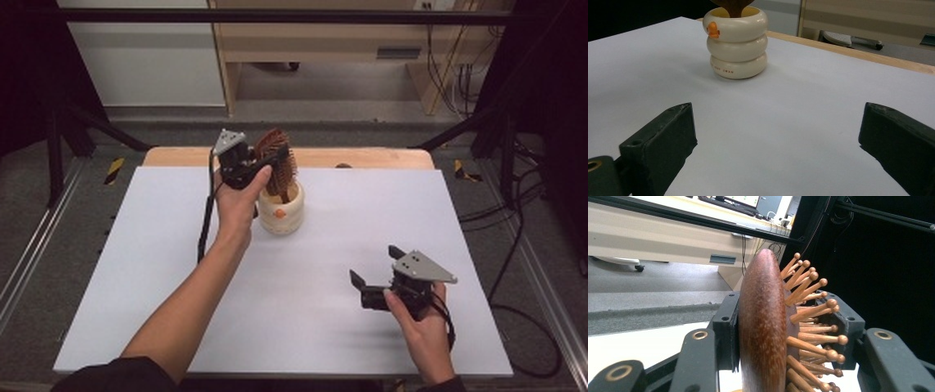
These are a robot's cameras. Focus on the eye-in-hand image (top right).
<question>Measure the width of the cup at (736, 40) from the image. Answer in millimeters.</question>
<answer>96 millimeters</answer>
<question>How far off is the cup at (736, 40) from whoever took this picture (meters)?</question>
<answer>0.257 meters</answer>
